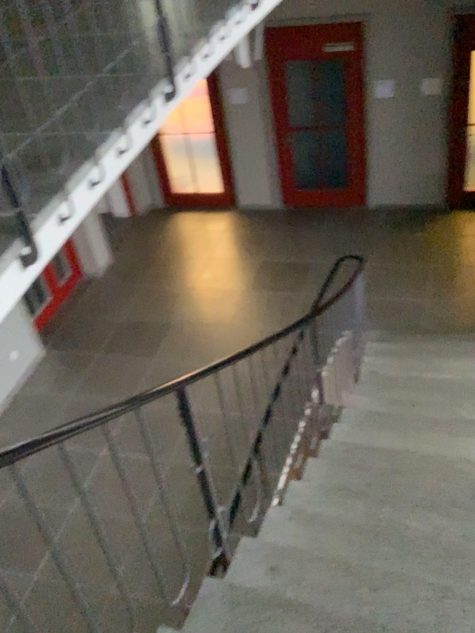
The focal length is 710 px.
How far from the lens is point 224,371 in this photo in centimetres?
243

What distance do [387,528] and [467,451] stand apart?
1173mm

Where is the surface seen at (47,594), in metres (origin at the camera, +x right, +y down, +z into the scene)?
(-0.43, 0.63, 1.60)

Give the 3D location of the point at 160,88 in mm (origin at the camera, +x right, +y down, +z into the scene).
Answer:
(-381, -1128, 3572)

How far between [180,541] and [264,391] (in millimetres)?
802

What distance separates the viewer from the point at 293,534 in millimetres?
2829

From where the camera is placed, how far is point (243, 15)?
14.5ft

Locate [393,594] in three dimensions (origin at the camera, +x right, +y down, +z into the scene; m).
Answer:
(0.54, 0.96, 2.43)

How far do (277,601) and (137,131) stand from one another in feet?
6.80

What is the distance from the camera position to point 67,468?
161 cm

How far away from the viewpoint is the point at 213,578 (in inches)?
97.0

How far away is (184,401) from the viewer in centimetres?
215

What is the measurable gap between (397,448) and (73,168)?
7.43ft

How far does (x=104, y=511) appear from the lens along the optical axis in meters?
1.79

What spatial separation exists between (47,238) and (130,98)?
3.45ft

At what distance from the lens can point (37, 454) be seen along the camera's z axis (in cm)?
152

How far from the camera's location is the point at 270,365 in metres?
2.93
